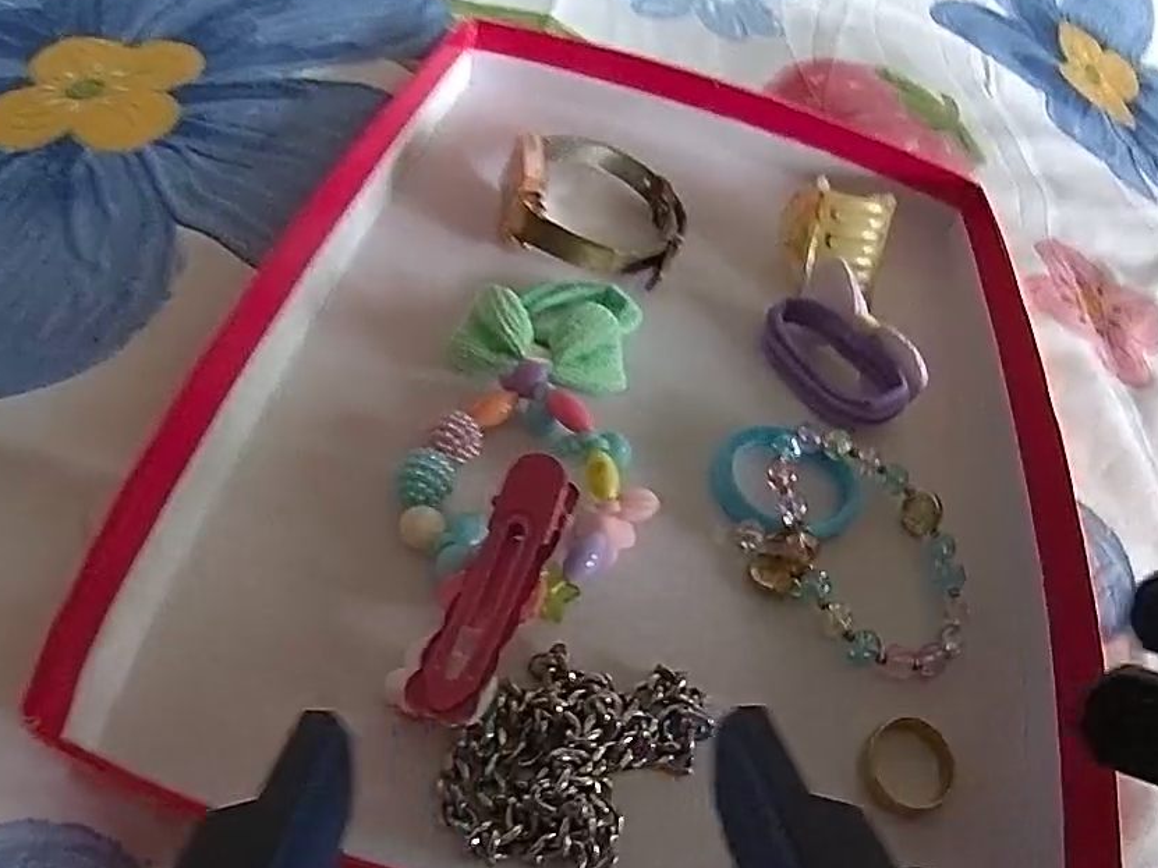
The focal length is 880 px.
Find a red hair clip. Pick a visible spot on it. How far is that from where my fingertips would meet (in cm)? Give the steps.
Where the fingertips would meet: at (524, 734), depth ≈ 13.1 cm
Red hair clip: at (492, 609), depth ≈ 18.2 cm
Ahead = object depth − fingertip depth = 18.2 − 13.1 = 5.1 cm
Right of the fingertips ≈ -0.7 cm
Down from the fingertips ≈ -1.3 cm
Total distance = √(ahead² + right² + down²) = √(5.1² + (-0.7)² + (-1.3)²) = 5.3 cm
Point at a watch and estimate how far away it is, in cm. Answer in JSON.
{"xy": [590, 212], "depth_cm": 28.6}
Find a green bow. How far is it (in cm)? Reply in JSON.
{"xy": [548, 337], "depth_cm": 23.6}
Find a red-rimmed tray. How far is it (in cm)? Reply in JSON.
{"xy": [227, 365], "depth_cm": 19.9}
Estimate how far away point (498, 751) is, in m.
0.177
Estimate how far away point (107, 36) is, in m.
0.291
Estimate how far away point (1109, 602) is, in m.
0.227
